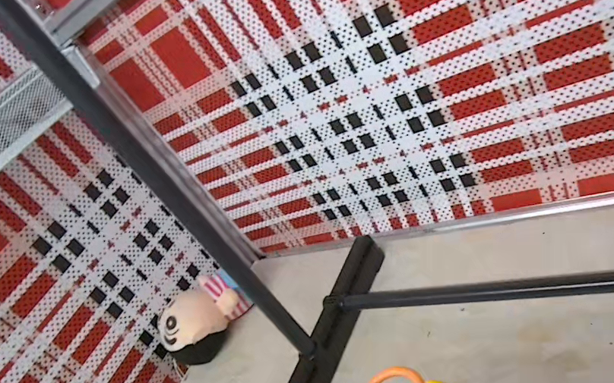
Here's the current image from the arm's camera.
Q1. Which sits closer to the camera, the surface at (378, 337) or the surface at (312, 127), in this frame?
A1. surface at (378, 337)

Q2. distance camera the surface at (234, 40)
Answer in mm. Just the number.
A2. 717

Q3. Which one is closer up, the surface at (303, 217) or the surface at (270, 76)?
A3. surface at (270, 76)

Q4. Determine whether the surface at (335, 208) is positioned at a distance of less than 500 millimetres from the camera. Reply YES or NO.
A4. NO.

